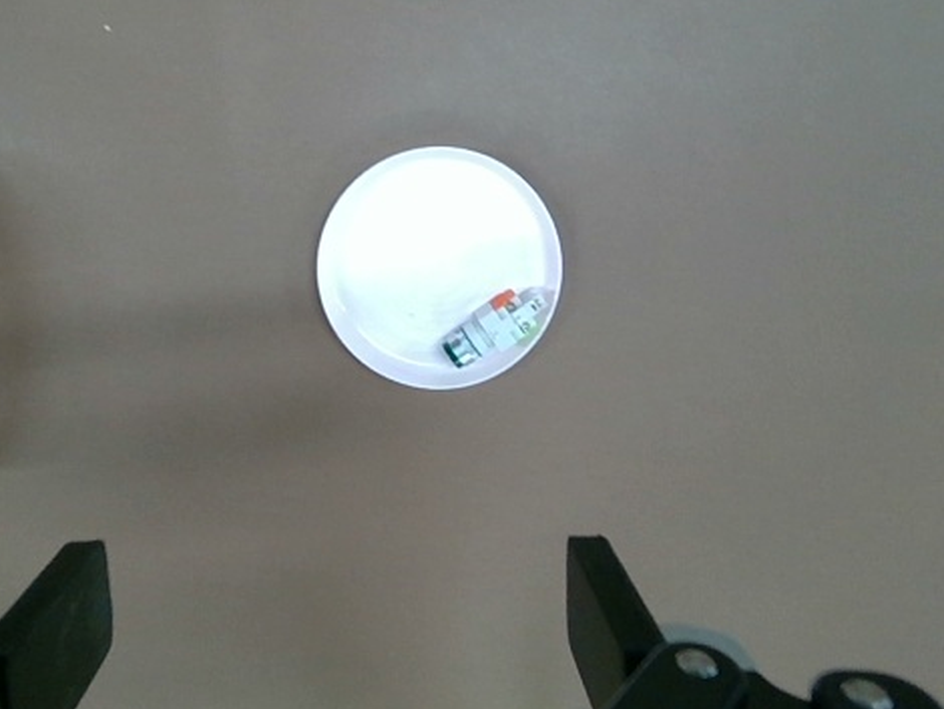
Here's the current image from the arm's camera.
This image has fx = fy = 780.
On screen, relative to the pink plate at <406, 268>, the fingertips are lower.
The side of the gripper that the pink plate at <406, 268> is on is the right.
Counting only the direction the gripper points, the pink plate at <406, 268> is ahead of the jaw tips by 17.5in.
